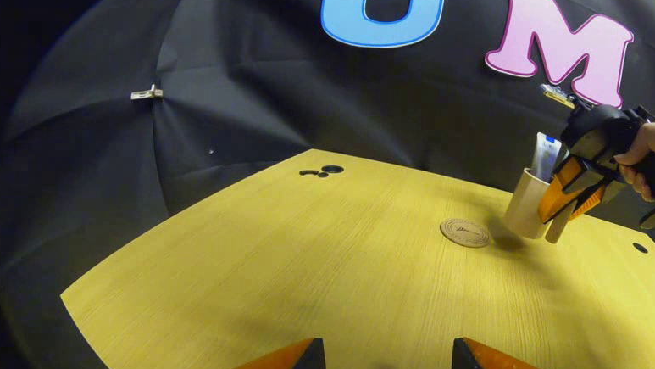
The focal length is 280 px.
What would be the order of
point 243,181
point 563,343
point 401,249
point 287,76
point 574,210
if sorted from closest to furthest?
point 563,343, point 574,210, point 401,249, point 243,181, point 287,76

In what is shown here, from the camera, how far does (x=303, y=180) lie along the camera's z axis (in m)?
0.58

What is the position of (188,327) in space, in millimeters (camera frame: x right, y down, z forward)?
(-149, 146, 211)

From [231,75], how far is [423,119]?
1.783 ft

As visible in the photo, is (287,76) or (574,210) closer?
(574,210)

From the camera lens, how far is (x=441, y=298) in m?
0.26

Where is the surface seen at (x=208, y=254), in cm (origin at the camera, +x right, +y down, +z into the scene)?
(-16.3, 9.6, 32.7)

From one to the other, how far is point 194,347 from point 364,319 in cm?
17.3

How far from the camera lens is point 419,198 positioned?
0.52m

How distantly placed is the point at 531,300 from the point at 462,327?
11.7cm

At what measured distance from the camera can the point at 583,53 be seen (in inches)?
13.17

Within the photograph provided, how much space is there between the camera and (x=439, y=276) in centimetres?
29.5

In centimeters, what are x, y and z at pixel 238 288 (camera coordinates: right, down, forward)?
(-10.5, 12.4, 27.1)

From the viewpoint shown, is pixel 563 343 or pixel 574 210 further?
pixel 574 210

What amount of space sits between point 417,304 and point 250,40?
79.8 centimetres

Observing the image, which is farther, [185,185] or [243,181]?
[185,185]

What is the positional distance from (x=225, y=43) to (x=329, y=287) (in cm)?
77.9

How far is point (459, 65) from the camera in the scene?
497 mm

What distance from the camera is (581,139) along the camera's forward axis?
0.539ft

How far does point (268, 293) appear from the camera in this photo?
266mm

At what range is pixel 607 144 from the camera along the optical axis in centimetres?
15.4

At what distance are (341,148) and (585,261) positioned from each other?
66.1 cm

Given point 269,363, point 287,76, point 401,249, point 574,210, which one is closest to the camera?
point 269,363
